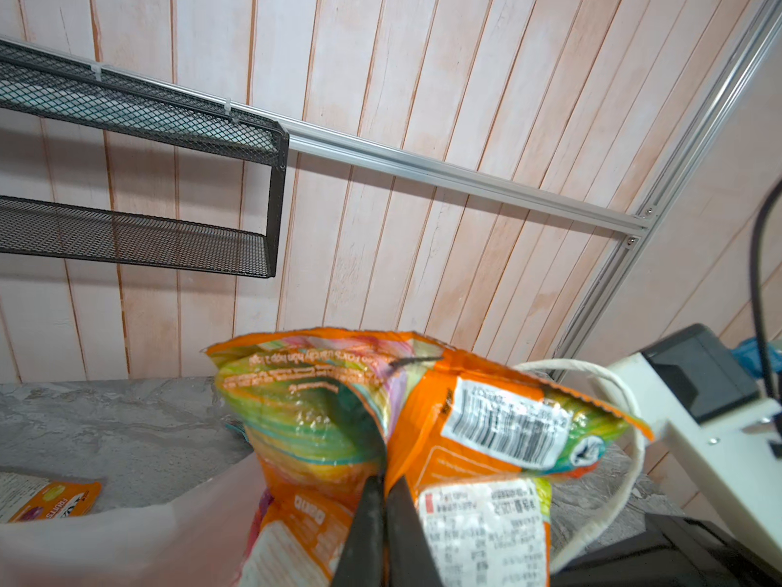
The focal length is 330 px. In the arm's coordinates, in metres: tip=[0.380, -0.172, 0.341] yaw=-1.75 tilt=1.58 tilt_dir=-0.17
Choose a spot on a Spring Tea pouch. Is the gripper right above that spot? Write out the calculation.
Spring Tea pouch: pixel (353, 404)
Where the gripper would land: (381, 493)
Offset right in the image ~ -0.013 m
Offset up in the image ~ 0.007 m
Image right, in the arm's axes = (cos(yaw), sin(yaw)) = (cos(-1.75), sin(-1.75)) = (-0.178, -0.984)
Image up, in the arm's axes = (-sin(yaw), cos(yaw)) = (0.984, -0.178)
Move = offset right * image right + offset up * image up = -0.013 * (-0.178, -0.984) + 0.007 * (0.984, -0.178) = (0.009, 0.012) m
Goal = tip + move = (0.380, -0.172) + (0.009, 0.012) = (0.389, -0.160) m
Distance to move = sqrt(0.009**2 + 0.012**2) = 0.015 m
Lined up (within 0.02 m)? 0.015 < 0.02, so yes
